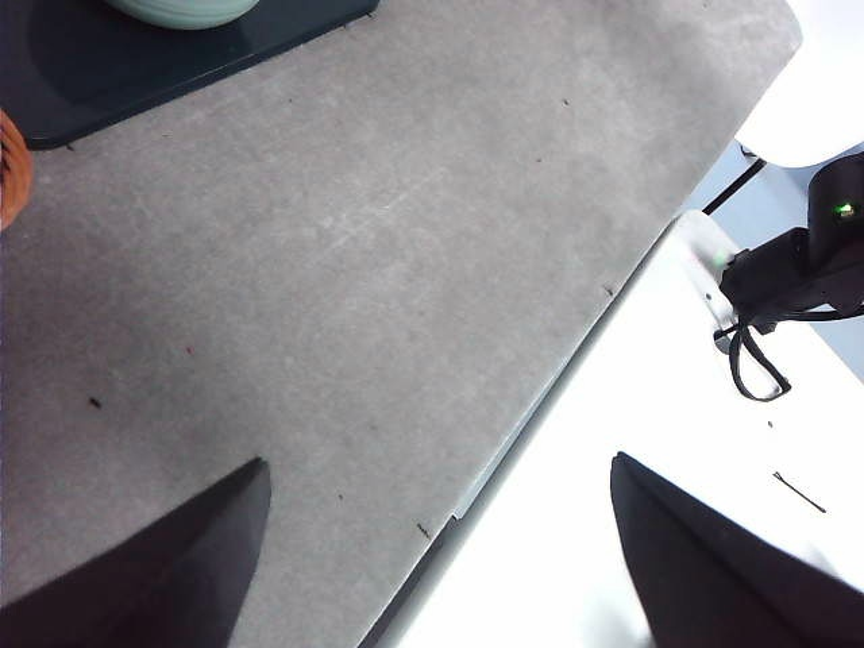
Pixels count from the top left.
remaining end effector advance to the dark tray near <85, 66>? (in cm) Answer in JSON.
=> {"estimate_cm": 21.7}
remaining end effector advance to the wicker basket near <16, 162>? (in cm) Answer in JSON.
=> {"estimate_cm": 11.3}
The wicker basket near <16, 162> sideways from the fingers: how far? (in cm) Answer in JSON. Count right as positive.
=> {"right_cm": -14.8}
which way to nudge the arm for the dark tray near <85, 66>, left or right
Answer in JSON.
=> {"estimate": "left"}
